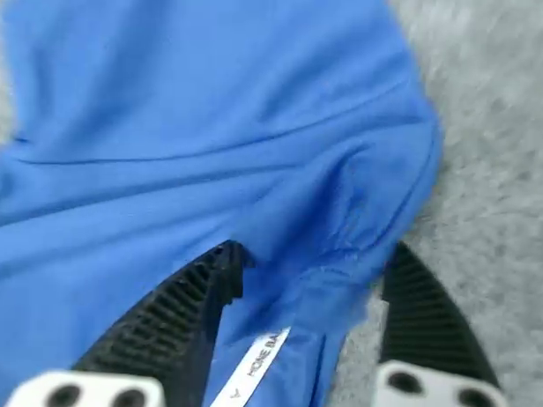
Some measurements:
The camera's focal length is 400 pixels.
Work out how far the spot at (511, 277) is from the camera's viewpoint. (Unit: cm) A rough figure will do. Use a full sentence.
The distance from the camera to the spot at (511, 277) comes out to 14 cm.
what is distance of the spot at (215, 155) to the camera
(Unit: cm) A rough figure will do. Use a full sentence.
The distance from the camera to the spot at (215, 155) comes out to 15 cm.
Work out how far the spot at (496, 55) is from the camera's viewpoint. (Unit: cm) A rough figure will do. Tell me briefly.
The depth of the spot at (496, 55) is 13 cm.
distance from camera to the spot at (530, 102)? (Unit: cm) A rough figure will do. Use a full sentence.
The spot at (530, 102) appears at a camera distance of 13 cm.
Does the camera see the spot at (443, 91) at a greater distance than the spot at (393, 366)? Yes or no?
Yes.
